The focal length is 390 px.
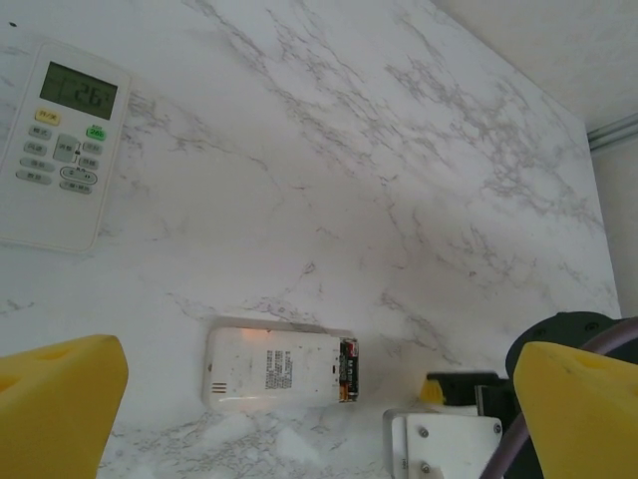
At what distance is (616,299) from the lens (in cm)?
67.2

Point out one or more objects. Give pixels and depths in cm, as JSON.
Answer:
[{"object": "batteries", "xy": [348, 369], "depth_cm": 31.0}, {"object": "remote control", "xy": [274, 369], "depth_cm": 27.0}]

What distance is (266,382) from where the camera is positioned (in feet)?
0.868

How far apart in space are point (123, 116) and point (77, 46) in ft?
0.207

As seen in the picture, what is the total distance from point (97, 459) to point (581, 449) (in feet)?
0.329

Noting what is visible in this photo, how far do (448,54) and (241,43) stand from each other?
1.090ft

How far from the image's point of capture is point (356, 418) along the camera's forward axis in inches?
12.53

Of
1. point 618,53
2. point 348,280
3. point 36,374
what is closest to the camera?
point 36,374

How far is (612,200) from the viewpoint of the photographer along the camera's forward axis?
77.3 centimetres

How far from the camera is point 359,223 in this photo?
0.372 metres

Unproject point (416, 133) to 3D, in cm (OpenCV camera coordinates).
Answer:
(11.6, -12.3, 45.9)

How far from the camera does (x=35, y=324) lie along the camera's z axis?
0.216 m

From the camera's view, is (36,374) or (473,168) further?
(473,168)

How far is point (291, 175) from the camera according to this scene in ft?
1.120

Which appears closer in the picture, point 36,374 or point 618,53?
point 36,374

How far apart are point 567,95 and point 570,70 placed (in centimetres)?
6.9

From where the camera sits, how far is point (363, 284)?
357mm

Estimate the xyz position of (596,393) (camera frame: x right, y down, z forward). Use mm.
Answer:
(50, 28, 69)
